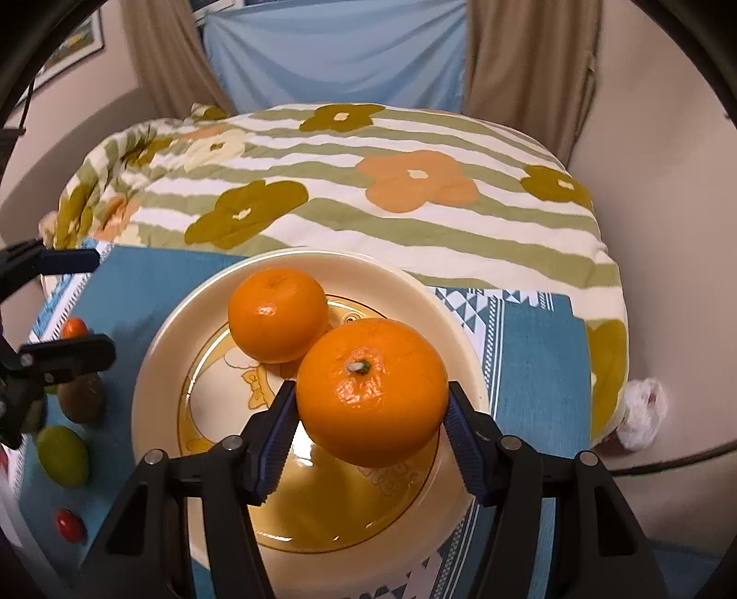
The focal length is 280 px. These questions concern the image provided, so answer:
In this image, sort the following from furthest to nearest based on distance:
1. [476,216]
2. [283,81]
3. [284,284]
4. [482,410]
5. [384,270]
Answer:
1. [283,81]
2. [476,216]
3. [384,270]
4. [284,284]
5. [482,410]

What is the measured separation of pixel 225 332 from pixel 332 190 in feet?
1.571

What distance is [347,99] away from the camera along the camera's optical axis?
1.061 m

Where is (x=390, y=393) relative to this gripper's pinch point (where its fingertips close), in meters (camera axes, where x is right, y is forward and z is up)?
(0.006, -0.041, 0.012)

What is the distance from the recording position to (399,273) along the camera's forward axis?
0.164 meters

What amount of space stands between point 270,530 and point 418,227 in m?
0.507

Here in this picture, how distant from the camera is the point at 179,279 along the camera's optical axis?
0.707 feet

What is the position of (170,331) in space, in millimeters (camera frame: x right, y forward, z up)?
(-128, 149, -10)

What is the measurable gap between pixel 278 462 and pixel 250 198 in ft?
2.096

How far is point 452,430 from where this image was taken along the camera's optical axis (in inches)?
3.70

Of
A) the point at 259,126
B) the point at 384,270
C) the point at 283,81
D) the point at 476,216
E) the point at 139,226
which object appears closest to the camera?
the point at 384,270

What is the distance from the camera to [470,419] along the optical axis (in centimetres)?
8.6

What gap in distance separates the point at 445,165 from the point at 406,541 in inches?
28.30

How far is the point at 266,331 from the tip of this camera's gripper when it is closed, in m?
0.060

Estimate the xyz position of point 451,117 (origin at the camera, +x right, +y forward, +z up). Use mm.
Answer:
(278, 752, 671)

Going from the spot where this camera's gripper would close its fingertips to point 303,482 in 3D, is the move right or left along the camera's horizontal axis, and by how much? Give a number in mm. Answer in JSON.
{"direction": "left", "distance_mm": 36}

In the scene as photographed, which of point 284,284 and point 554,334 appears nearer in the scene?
point 284,284

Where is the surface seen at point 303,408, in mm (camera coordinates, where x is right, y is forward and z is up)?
(-24, 98, -34)

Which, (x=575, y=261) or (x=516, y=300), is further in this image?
(x=575, y=261)

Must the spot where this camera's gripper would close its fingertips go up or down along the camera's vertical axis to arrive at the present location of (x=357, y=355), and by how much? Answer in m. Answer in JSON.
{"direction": "up", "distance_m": 0.023}

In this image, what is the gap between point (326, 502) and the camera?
12.3 cm

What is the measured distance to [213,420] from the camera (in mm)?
146

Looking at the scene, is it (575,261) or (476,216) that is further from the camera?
(476,216)

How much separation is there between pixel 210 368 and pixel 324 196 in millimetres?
482

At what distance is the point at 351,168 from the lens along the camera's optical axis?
1.990ft

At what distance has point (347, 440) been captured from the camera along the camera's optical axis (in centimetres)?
8.9

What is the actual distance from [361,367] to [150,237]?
0.760 m
